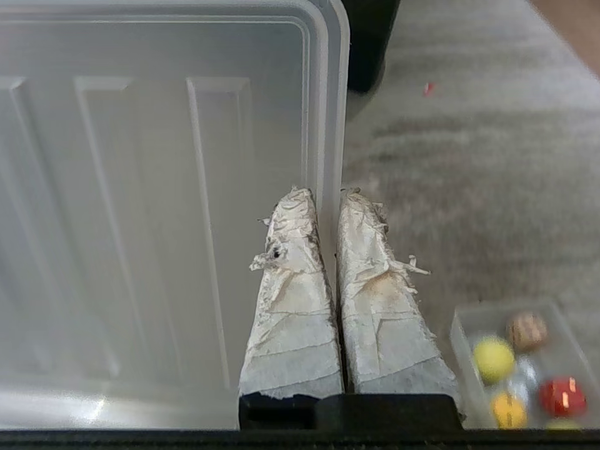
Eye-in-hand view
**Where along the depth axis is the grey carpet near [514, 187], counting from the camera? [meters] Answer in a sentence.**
From where the picture was taken, the grey carpet near [514, 187] is about 0.966m away.

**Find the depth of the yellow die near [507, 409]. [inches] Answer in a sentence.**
Along the camera's viewing axis, the yellow die near [507, 409] is 24.2in out.

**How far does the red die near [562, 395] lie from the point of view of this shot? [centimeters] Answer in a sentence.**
The camera sees the red die near [562, 395] at a depth of 62.9cm.

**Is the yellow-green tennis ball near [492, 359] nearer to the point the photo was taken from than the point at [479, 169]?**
yes

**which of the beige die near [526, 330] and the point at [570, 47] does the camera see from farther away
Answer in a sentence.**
Comparing how far the beige die near [526, 330] and the point at [570, 47] are from the camera, the farther is the point at [570, 47].

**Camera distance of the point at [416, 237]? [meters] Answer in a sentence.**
Relative to the camera, the point at [416, 237] sits at a depth of 0.883m.

